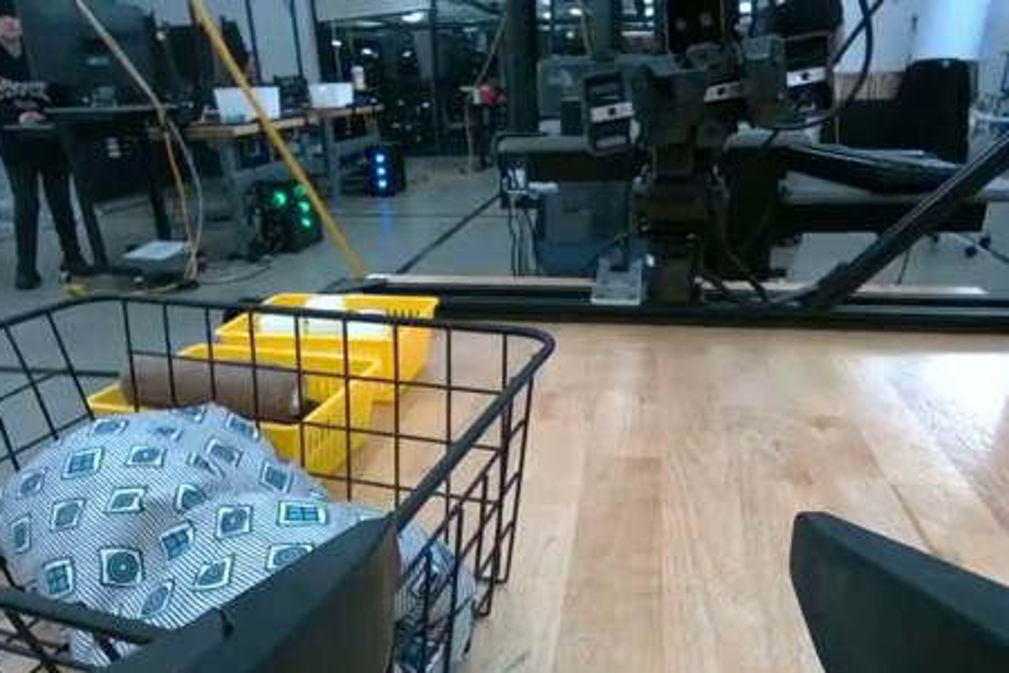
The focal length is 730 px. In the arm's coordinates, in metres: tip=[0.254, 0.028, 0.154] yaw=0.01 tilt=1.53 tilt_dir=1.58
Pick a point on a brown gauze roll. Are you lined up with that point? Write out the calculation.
Brown gauze roll: at (247, 384)
Going straight down, the gripper lands: below the picture
Gap right in the picture ≈ -0.196 m
Gap up in the picture ≈ 0.341 m
Picture right, in the arm's axes = (cos(yaw), sin(yaw)) = (cos(0.01), sin(0.01)) = (1.000, 0.010)
Picture up, in the arm's axes = (-sin(yaw), cos(yaw)) = (-0.010, 1.000)
Move = gap right × picture right + gap up × picture up = -0.196 × (1.000, 0.010) + 0.341 × (-0.010, 1.000) = (-0.199, 0.339) m
New position = tip + move = (0.254, 0.028) + (-0.199, 0.339) = (0.055, 0.367) m
Distance to move = √((-0.199)² + 0.339²) = 0.393 m
Lined up (within 0.02 m)? 0.393 ≥ 0.02, so no
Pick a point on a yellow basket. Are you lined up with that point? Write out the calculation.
Yellow basket: at (324, 440)
Going straight down, the gripper lands: below the picture
Gap right in the picture ≈ -0.147 m
Gap up in the picture ≈ 0.325 m
Picture right, in the arm's axes = (cos(yaw), sin(yaw)) = (cos(0.01), sin(0.01)) = (1.000, 0.010)
Picture up, in the arm's axes = (-sin(yaw), cos(yaw)) = (-0.010, 1.000)
Move = gap right × picture right + gap up × picture up = -0.147 × (1.000, 0.010) + 0.325 × (-0.010, 1.000) = (-0.150, 0.324) m
New position = tip + move = (0.254, 0.028) + (-0.150, 0.324) = (0.104, 0.352) m
Distance to move = √((-0.150)² + 0.324²) = 0.357 m
Lined up (within 0.02 m)? 0.357 ≥ 0.02, so no
